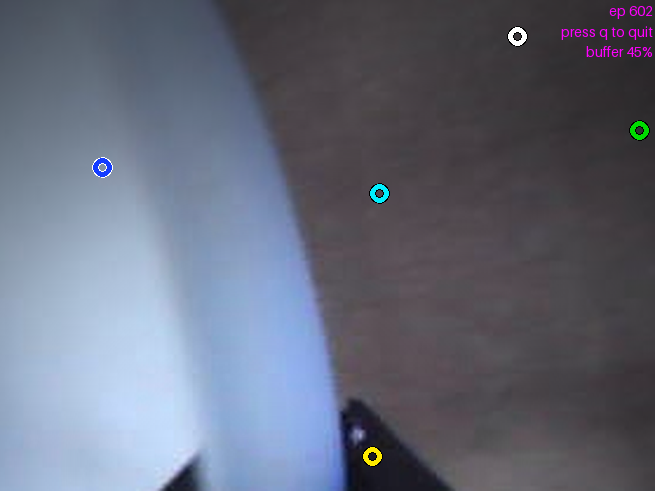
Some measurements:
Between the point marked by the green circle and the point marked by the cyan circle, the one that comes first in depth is the point marked by the green circle.
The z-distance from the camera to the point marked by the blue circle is 17 cm.
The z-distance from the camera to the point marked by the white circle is 31 cm.
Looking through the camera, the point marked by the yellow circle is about 11 cm away.
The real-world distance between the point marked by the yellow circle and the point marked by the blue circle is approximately 8 cm.
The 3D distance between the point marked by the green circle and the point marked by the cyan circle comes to 9 cm.
